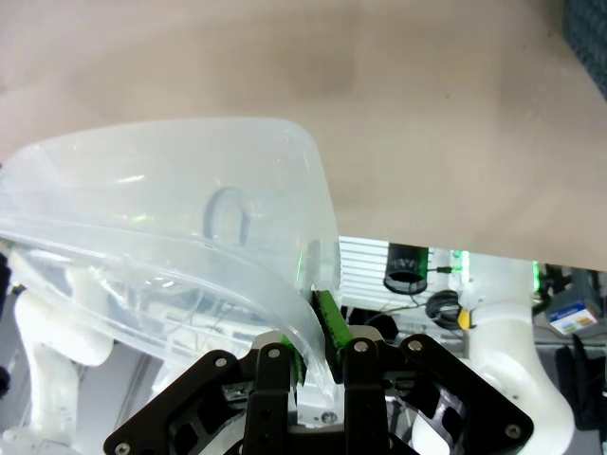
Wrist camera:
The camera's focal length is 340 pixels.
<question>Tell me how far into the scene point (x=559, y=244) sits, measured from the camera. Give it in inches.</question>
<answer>Approx. 13.7 inches</answer>
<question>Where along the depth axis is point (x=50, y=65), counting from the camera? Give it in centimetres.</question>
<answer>Approx. 30.6 centimetres</answer>
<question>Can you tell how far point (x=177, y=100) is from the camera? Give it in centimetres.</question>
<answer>Approx. 32.6 centimetres</answer>
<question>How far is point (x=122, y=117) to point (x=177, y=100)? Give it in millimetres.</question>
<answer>Approx. 93 millimetres</answer>
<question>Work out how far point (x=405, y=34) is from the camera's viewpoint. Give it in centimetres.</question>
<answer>Approx. 22.4 centimetres</answer>
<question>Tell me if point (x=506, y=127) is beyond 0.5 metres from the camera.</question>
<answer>No</answer>
